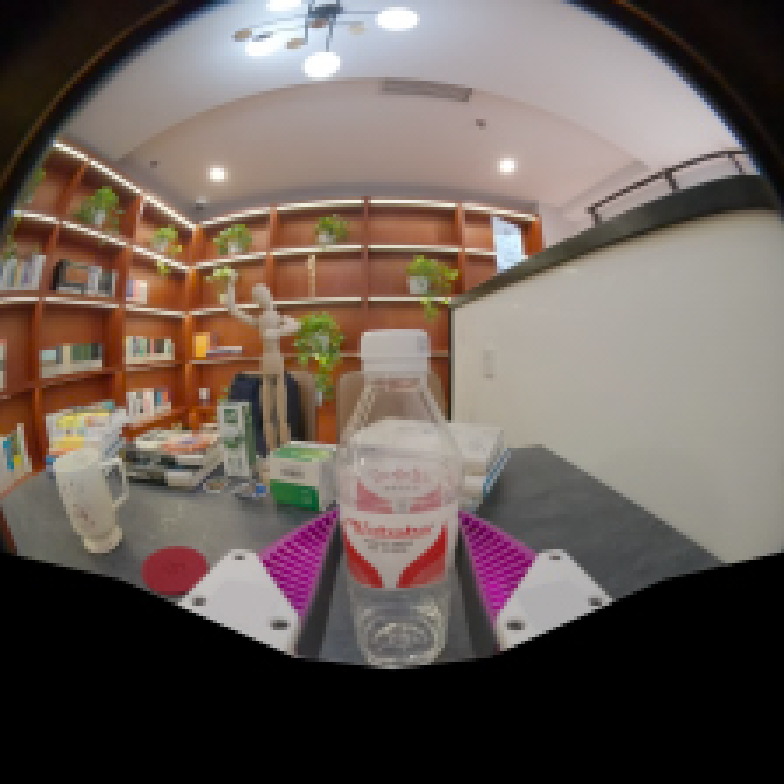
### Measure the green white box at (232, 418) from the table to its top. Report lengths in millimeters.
131mm

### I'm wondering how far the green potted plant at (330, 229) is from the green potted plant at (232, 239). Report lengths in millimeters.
844mm

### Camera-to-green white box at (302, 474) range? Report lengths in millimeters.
383mm

